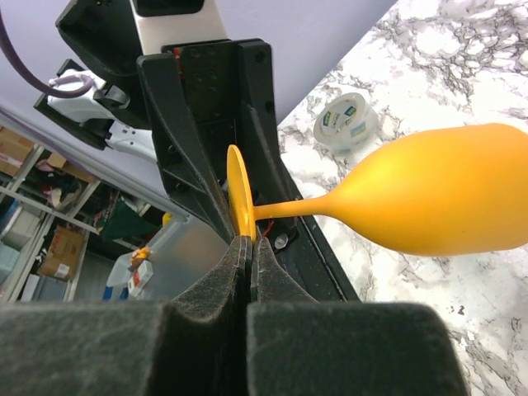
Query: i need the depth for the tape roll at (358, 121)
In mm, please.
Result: about 537 millimetres
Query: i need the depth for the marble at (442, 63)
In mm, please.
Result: about 523 millimetres
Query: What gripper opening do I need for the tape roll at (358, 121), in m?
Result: about 0.101 metres
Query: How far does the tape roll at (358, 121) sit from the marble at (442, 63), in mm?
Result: about 164 millimetres
